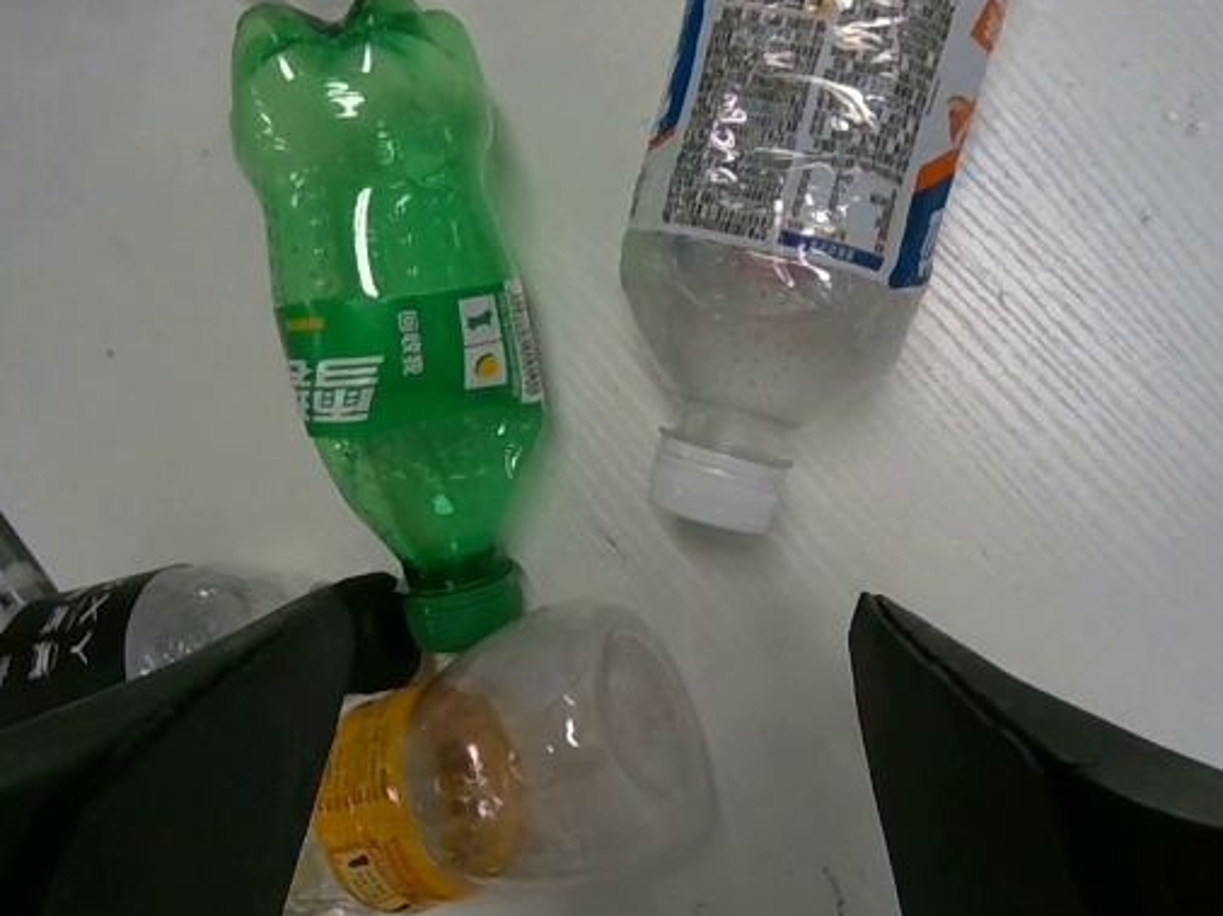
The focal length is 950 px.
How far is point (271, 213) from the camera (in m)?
0.221
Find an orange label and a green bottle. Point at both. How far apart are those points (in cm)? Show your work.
Orange label: at (366, 830), depth ≈ 22.5 cm
Green bottle: at (361, 117), depth ≈ 21.2 cm
Offset across the image ≈ 16.5 cm
Depth offset = 22.5 − 21.2 = 1.3 cm
Straight-line distance = √(offset across the image² + depth offset²) = √(16.5² + 1.3²) = 16.6 cm
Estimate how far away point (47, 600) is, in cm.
26.0
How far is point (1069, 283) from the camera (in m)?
0.234
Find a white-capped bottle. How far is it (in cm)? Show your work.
Position in the image: (839, 37)
Opposite edges: (646, 163), (937, 242)
Apparent size = √((937 − 646)² + (242 − 163)²) = 302 px
Actual size ≈ 6.3 cm
Depth = focal length × actual size / apparent size = 950 × 6.3 / 302 = 19.8 cm
